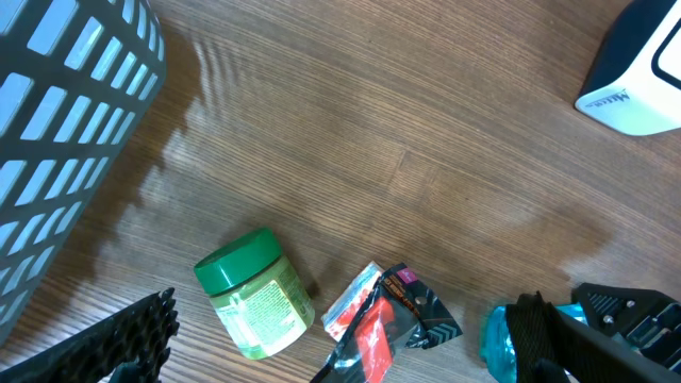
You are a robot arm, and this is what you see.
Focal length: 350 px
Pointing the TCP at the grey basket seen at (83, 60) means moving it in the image up.
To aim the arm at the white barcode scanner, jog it 0.254m to the right and 0.016m up.
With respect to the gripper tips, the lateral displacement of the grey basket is 0.116m to the left.
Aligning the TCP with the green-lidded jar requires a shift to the left.
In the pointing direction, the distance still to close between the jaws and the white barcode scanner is 0.236m.
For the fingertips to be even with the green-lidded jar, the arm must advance 0.122m.
